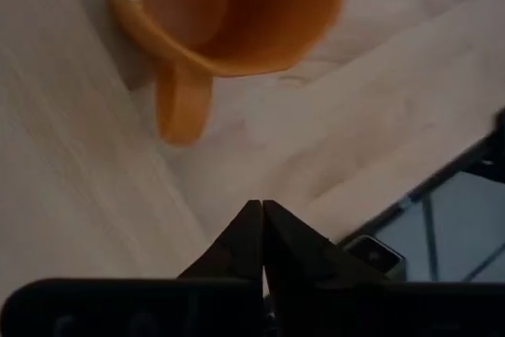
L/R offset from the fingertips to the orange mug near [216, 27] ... Left by 2.0 centimetres
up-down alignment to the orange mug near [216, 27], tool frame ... Up by 6.6 centimetres
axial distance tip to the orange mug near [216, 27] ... 11.5 centimetres
